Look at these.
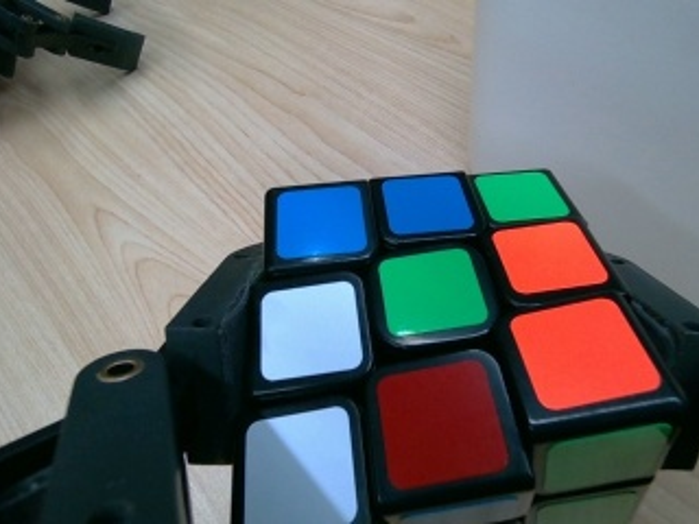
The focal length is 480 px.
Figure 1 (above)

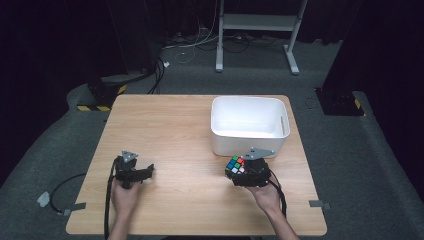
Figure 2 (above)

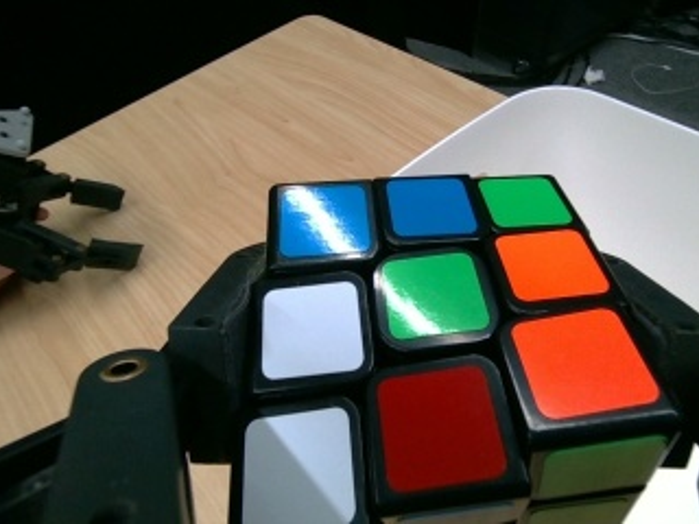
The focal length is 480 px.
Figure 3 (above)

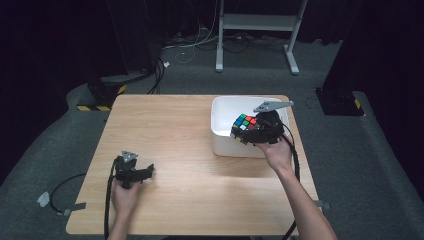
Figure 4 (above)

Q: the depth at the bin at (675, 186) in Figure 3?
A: 9.0 inches.
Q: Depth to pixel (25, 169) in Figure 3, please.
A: 13.5 inches.
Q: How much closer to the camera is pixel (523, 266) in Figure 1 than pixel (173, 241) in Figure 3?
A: 13.5 inches.
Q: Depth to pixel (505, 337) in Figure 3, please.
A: 2.8 inches.
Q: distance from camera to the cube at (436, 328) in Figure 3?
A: 3.0 inches.
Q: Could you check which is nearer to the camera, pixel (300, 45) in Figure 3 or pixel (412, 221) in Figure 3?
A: Pixel (412, 221) in Figure 3.
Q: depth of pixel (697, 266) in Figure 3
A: 9.5 inches.
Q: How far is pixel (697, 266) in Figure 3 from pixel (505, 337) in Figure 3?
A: 9.3 inches.
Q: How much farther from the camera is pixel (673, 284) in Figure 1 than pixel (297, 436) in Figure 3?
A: 3.2 inches.
